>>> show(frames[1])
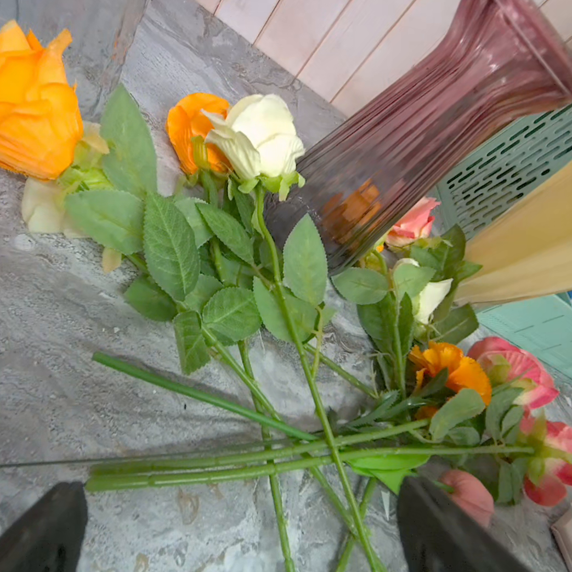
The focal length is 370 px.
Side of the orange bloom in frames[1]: left.
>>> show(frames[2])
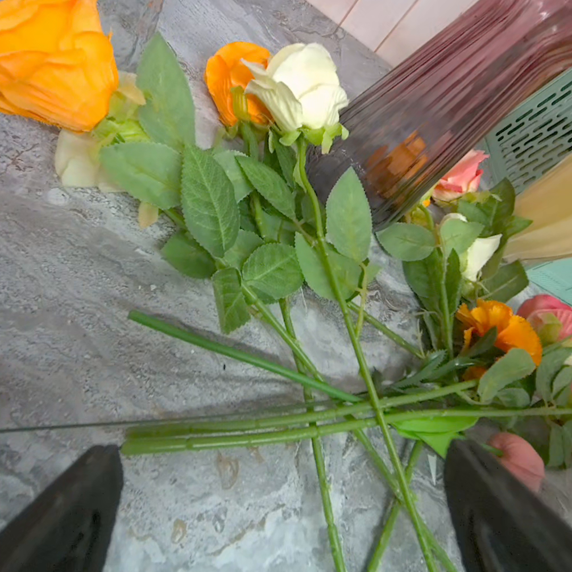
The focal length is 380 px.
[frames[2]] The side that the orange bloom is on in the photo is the left.
